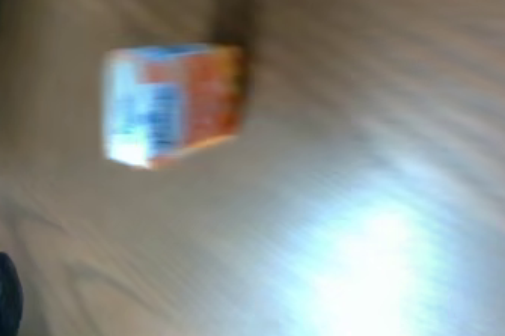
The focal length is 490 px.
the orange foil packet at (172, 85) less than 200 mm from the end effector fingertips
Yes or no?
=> Yes
